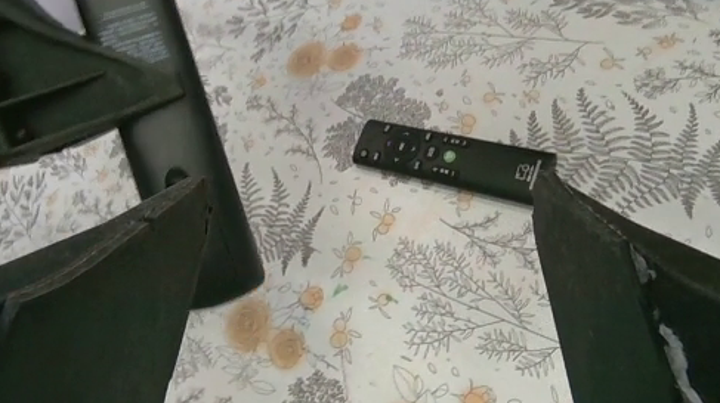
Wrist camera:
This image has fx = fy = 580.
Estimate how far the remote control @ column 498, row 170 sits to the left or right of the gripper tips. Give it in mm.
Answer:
right by 85 millimetres
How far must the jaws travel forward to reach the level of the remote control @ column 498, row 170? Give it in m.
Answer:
approximately 0.147 metres
